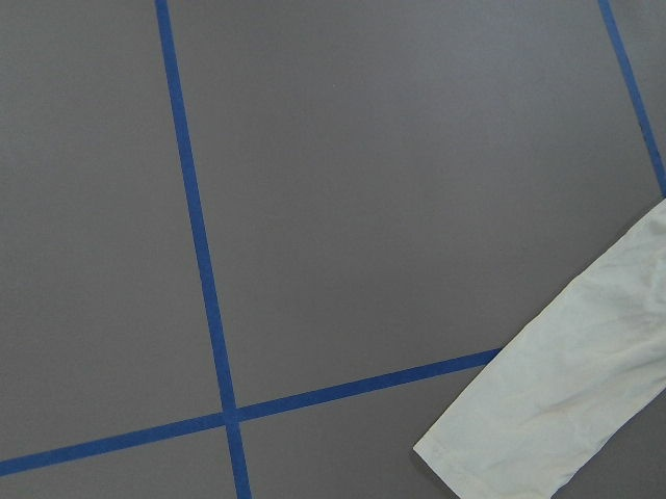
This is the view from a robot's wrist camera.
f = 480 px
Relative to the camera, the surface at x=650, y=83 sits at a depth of 17 inches.
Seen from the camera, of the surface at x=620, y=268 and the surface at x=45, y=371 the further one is the surface at x=620, y=268.
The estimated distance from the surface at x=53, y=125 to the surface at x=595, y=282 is 18 inches.
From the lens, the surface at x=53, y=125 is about 15 inches away.
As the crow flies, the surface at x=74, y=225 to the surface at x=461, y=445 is 13 inches.
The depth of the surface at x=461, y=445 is 14 inches.
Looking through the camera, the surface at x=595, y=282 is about 16 inches away.
